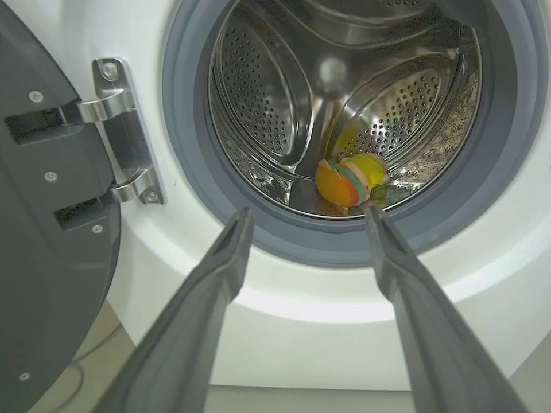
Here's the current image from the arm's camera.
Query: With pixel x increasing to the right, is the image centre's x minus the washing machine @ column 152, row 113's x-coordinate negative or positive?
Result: Positive
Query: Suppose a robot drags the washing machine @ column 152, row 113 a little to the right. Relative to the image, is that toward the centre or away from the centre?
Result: Toward the centre
